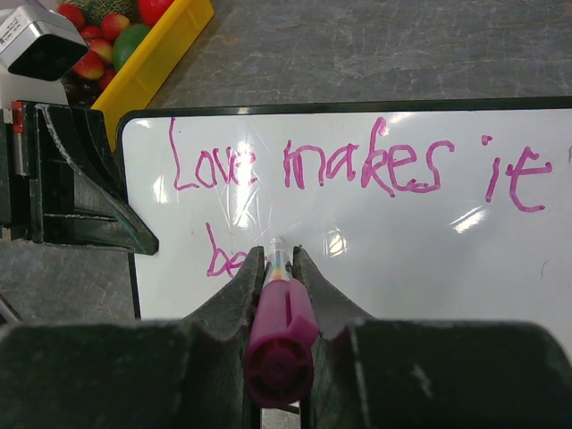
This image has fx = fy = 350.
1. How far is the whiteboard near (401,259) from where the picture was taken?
Depth: 19.8cm.
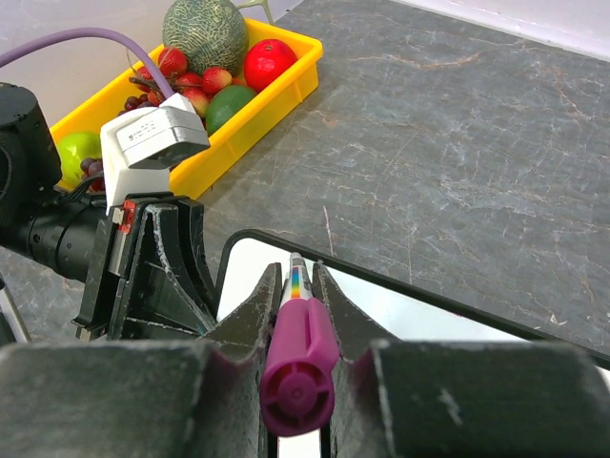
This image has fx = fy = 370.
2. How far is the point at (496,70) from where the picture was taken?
Depth: 47.8cm.
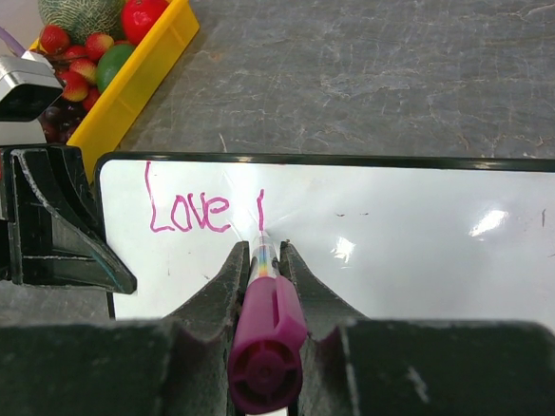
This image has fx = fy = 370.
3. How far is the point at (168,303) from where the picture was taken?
Depth: 26.2cm.
